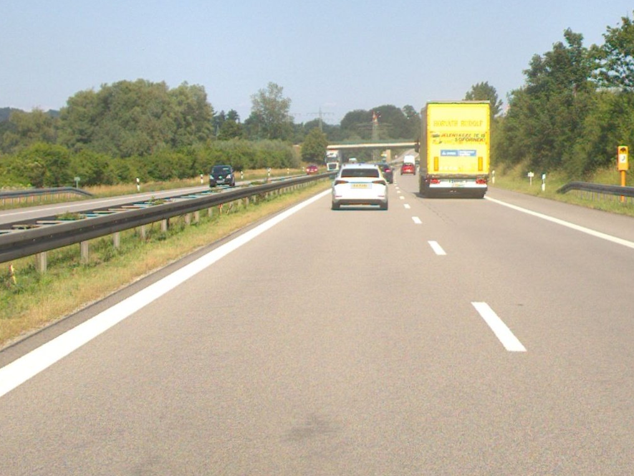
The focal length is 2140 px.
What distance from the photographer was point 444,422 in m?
12.3

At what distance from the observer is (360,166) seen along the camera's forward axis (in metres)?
65.2

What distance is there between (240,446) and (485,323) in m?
8.50

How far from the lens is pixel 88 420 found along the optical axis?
40.5 feet

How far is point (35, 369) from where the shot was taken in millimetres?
15138

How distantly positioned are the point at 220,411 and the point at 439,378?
7.86 feet

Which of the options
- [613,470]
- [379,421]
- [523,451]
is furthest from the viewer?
[379,421]

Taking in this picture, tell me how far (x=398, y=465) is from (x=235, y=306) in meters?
11.2

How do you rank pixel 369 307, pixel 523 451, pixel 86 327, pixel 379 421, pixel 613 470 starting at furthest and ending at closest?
pixel 369 307 > pixel 86 327 > pixel 379 421 > pixel 523 451 > pixel 613 470

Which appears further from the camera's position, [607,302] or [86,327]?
[607,302]

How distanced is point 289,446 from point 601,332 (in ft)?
25.8

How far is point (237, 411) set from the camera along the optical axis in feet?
42.0

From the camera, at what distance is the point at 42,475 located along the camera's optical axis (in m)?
10.3

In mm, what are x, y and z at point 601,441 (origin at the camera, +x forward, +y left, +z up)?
(11491, -1534, -1088)

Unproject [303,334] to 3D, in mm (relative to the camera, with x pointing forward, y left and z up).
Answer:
(18264, 119, -819)

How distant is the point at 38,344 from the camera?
17075 millimetres

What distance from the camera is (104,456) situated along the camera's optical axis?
1089 cm

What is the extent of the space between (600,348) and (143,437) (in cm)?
630

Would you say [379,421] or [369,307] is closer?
[379,421]

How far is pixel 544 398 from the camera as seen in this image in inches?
530

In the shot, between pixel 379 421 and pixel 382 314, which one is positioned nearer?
pixel 379 421

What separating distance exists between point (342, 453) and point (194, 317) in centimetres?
898

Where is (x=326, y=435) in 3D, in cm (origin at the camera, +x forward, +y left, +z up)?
(1167, -5, -107)
